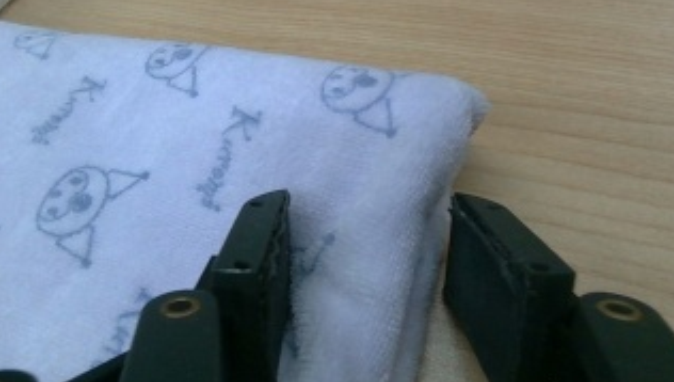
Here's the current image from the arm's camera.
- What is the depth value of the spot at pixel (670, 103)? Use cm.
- 12.7 cm
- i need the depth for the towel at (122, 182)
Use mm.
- 113 mm
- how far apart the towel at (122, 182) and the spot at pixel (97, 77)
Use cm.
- 4.3 cm
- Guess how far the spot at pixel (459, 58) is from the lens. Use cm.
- 15.0 cm
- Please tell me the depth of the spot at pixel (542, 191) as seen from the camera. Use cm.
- 11.9 cm
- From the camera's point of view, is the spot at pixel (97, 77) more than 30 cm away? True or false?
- false
